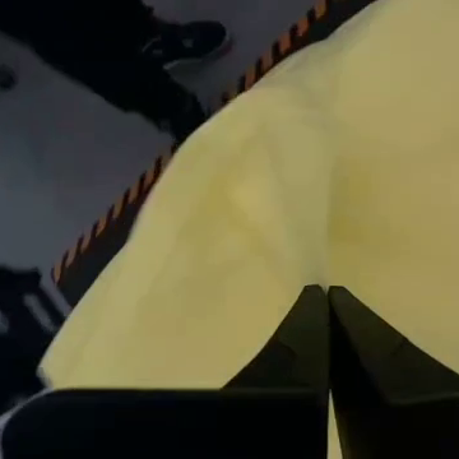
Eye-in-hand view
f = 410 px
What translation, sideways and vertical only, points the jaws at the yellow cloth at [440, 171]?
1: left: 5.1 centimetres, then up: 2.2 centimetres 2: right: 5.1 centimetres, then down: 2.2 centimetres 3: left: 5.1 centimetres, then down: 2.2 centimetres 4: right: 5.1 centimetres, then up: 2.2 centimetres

4

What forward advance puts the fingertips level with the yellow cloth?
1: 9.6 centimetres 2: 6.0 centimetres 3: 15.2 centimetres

2

